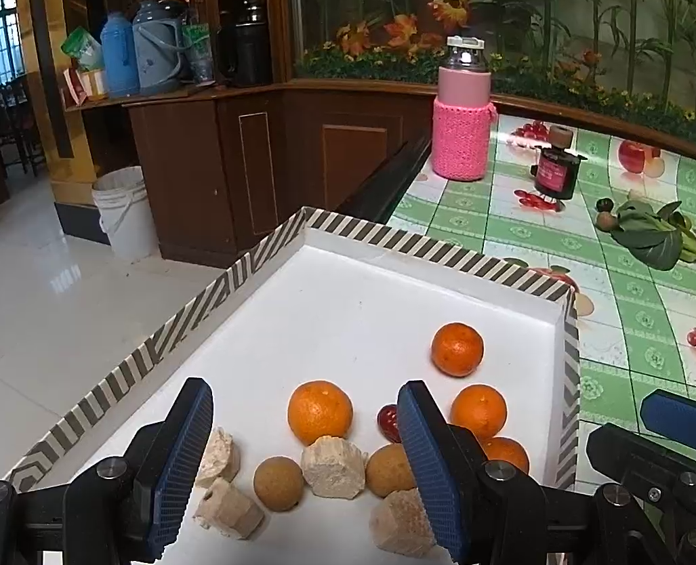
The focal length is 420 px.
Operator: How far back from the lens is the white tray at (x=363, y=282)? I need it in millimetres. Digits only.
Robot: 321
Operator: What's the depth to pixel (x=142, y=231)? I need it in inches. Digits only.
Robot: 67.1
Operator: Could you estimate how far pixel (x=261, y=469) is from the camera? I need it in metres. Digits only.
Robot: 0.171
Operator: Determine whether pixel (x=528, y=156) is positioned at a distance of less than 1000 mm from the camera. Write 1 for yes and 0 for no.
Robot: 1
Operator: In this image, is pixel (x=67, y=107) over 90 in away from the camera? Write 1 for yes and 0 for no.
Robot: 0
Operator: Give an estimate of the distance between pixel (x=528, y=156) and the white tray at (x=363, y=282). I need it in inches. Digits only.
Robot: 17.7
